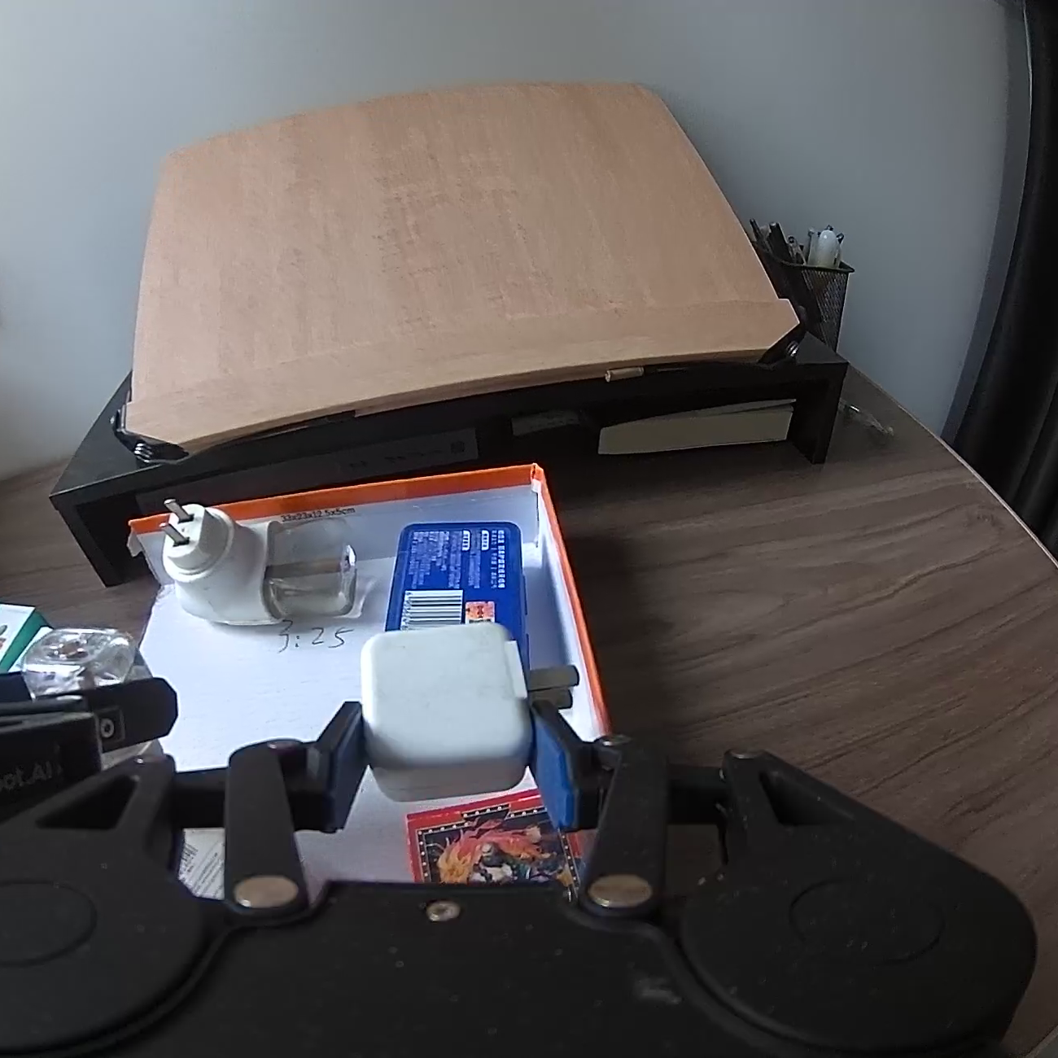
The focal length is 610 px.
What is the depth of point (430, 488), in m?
0.297
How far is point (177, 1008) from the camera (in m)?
0.039
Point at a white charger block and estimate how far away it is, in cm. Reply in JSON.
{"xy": [446, 714], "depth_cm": 12.8}
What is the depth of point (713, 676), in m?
0.249
